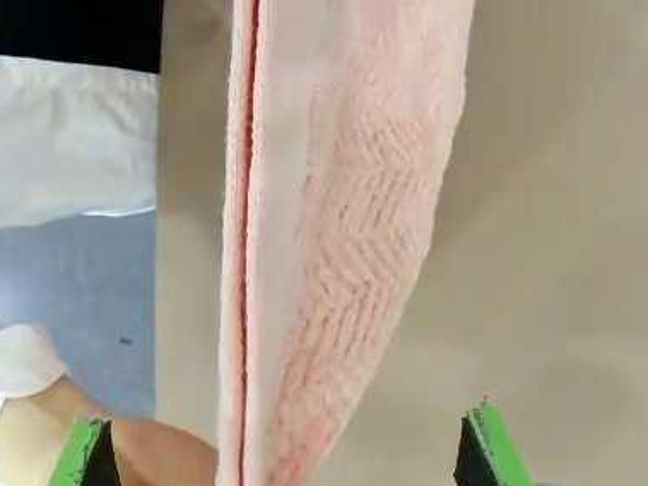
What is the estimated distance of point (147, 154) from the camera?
26.11 inches

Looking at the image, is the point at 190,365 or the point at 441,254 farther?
the point at 190,365

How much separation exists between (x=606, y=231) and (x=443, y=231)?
15.3 cm

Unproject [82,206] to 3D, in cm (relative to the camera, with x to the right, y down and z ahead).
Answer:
(-25.2, -3.9, 61.7)

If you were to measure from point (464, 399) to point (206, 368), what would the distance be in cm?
28.8

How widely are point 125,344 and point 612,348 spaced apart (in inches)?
61.41

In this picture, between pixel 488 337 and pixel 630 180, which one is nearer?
pixel 630 180

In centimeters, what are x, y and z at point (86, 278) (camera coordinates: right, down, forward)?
(-73.4, 10.7, 182.3)

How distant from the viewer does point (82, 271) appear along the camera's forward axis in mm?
1821

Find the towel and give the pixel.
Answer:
(344,144)

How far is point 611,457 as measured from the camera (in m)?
0.55

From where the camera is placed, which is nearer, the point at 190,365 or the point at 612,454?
the point at 612,454

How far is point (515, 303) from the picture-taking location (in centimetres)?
56.4

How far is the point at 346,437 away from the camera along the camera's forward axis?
0.64m

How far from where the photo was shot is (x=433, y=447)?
611 mm

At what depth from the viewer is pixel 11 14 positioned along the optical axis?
462 mm

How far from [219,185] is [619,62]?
416mm

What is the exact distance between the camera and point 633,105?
0.50 meters
